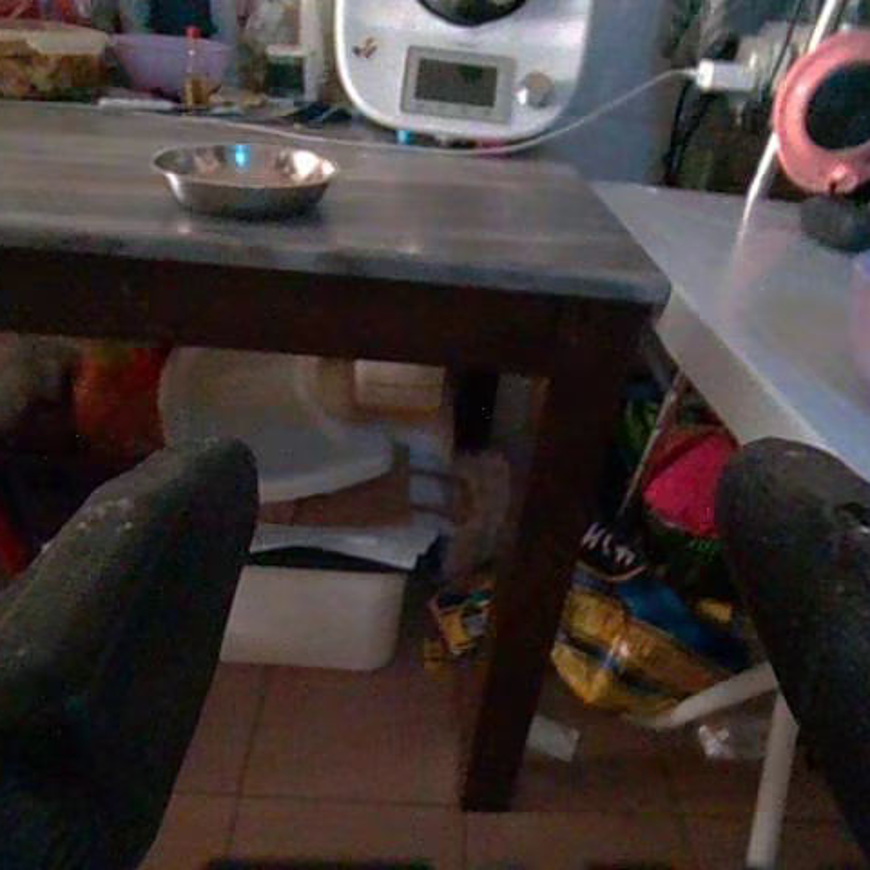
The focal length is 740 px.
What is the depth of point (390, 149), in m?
0.765
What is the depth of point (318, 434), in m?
0.977
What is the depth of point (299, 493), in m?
0.895
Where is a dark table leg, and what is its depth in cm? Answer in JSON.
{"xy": [589, 357], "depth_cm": 49.7}
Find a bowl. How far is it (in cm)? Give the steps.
Pixel: (251, 189)
Edge pixels: (167, 180), (330, 180)
Apparent span = 330 - 167 = 163 px
Physical span ~ 10.5 cm
Distance = focal length * physical span / apparent span = 740 * 10.5 / 163 = 47.7 cm
